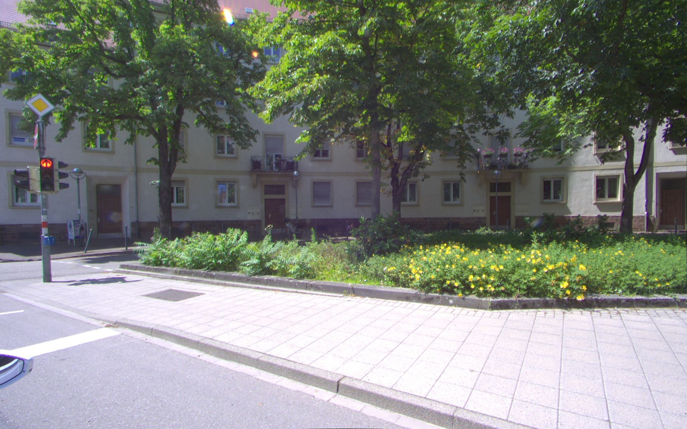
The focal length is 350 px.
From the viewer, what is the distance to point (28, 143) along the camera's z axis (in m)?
18.2

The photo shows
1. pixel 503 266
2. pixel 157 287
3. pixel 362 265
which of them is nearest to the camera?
pixel 503 266

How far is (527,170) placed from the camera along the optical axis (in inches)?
881

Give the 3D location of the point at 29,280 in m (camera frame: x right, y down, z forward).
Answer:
(-8.13, 1.47, 9.08)

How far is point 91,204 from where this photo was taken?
64.7 feet

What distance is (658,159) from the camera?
68.6 feet

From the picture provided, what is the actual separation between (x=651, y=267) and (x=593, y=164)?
20810 mm

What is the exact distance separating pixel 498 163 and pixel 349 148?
1040cm

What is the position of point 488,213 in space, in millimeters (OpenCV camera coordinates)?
(9776, -472, 23813)

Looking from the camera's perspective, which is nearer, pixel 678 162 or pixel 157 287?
pixel 157 287

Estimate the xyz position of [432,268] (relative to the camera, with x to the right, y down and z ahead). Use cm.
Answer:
(143, 74, 571)

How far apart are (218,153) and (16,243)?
1106 cm

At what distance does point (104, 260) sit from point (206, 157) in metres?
10.9

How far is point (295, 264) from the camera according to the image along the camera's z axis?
713 centimetres

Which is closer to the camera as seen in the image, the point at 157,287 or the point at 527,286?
the point at 527,286

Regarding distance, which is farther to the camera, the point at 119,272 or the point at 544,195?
the point at 544,195

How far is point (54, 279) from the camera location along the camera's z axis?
30.1 feet

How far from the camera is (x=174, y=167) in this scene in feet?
59.3

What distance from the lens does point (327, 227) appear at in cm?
2404

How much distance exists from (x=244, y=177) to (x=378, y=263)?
18.1 metres

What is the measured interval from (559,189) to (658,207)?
5.23 m

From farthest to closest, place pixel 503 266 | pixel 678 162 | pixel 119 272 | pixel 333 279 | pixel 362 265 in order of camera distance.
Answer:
pixel 678 162 > pixel 119 272 > pixel 362 265 > pixel 333 279 > pixel 503 266

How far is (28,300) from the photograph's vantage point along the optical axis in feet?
22.4
